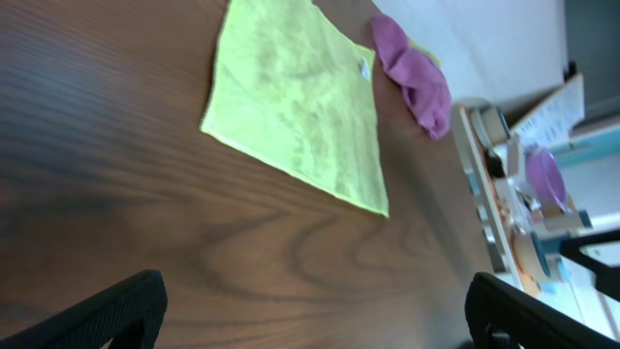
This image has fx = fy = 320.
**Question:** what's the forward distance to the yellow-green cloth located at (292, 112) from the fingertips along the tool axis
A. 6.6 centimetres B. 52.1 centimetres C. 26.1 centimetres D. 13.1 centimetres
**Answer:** C. 26.1 centimetres

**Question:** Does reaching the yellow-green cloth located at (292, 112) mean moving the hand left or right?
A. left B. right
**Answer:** A. left

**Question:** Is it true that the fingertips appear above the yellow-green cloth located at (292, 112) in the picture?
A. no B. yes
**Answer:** A. no

